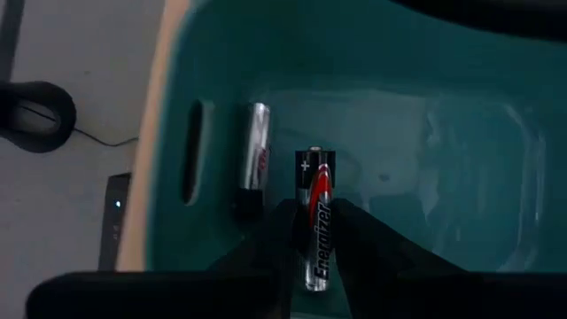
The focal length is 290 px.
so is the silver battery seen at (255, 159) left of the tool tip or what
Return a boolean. True
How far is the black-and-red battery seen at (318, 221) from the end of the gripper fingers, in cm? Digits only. 1.4
